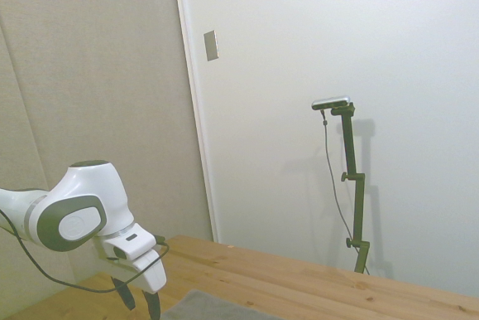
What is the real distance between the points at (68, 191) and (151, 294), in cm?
26.0
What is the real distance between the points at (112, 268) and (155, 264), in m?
0.132
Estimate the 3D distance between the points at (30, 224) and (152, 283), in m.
0.227
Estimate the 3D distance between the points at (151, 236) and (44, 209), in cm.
18.7
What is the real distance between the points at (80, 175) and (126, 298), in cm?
31.4
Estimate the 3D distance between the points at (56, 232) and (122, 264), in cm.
17.0
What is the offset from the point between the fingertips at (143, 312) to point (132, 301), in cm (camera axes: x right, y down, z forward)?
-3.0, -1.6, 2.3
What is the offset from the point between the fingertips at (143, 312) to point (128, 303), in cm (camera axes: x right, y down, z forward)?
-3.7, -1.3, 1.5
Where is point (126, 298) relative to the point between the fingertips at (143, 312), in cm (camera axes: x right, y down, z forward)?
-4.0, -2.6, 1.1
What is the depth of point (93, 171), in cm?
56.9
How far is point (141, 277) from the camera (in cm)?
62.1
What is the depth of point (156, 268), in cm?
61.4
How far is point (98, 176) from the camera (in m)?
0.574
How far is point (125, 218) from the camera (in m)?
0.620
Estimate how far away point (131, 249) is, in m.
0.588
